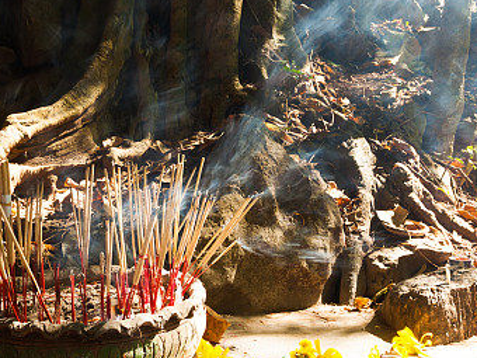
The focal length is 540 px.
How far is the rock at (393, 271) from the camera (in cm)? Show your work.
Opposite edges: (359, 292), (423, 258)
True size ≈ 40.4 cm
Size in pixels = √((423 - 359)² + (292 - 258)²) = 72 px
Distance from the camera = focal length × true size / size in pixels = 540 × 40.4 / 72 = 303.0 cm
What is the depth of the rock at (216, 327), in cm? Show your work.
Opposite edges: (219, 314), (204, 340)
True size ≈ 12.2 cm
Size in pixels = √((219 - 204)² + (340 - 314)²) = 30 px
Distance from the camera = focal length × true size / size in pixels = 540 × 12.2 / 30 = 219.6 cm
